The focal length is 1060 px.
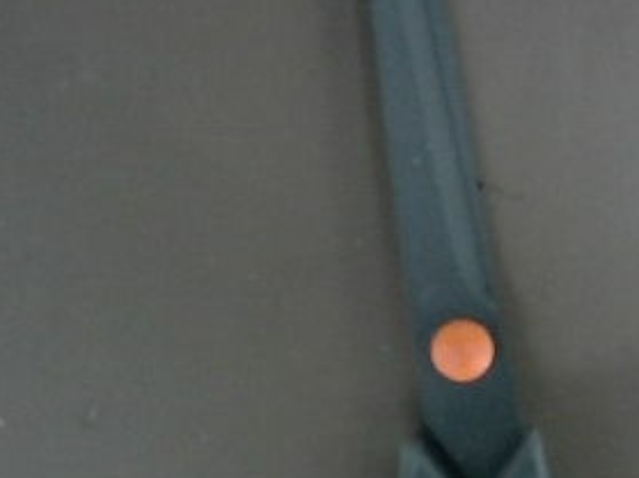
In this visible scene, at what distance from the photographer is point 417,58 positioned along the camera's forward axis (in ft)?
0.57

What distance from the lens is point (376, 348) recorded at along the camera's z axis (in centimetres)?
17.9

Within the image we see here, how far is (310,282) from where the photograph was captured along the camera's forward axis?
0.18 metres

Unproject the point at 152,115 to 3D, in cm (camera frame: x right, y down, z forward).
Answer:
(-2.7, -2.0, 17.8)

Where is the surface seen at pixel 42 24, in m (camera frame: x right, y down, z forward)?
(-0.044, -0.034, 0.178)

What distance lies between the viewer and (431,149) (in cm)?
17.4

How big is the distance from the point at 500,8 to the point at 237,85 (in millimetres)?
45

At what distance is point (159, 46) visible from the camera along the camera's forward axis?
0.582ft

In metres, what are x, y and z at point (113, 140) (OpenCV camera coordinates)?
(-0.033, -0.016, 0.178)

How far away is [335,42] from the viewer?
17.6 centimetres

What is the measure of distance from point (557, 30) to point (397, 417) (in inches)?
2.75

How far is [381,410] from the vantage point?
0.588 feet

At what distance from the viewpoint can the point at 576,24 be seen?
0.17 meters

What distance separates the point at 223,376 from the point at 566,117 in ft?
0.24

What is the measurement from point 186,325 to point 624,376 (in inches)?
2.95

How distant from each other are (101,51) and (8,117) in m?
0.02

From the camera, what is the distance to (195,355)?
0.18m
